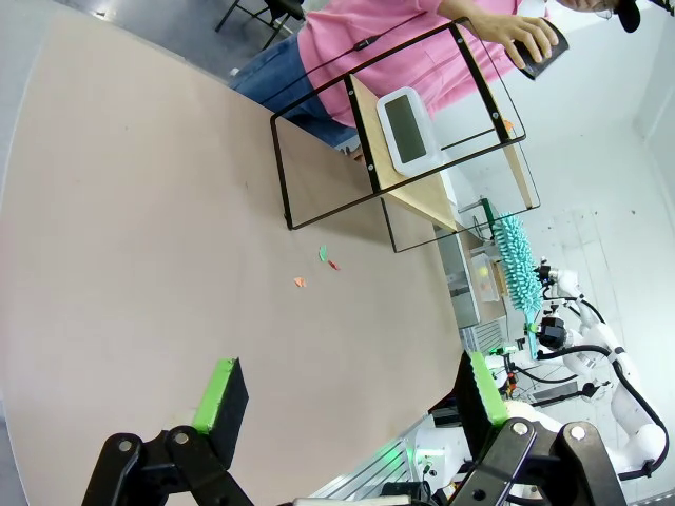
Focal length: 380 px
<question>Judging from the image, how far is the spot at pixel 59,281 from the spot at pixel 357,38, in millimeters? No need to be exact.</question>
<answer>662 millimetres</answer>
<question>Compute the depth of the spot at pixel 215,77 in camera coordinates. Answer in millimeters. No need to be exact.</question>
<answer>1684 millimetres</answer>
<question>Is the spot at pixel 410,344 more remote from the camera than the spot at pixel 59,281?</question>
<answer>yes</answer>
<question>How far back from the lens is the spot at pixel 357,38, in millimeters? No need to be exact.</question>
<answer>645 millimetres</answer>
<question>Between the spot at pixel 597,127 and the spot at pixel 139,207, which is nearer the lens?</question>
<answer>the spot at pixel 139,207</answer>
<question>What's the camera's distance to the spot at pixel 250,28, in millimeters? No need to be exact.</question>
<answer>2067 millimetres</answer>
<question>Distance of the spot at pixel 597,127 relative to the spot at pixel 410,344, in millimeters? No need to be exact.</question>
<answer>3916 millimetres</answer>
